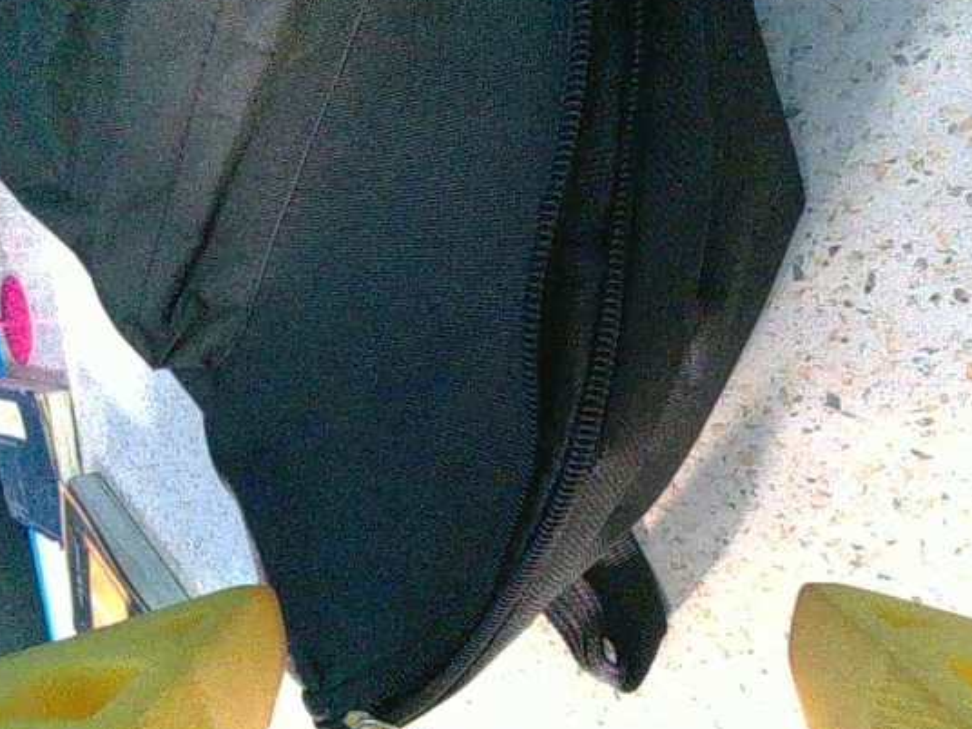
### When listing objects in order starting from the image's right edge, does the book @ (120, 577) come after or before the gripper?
after

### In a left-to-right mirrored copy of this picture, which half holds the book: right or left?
right

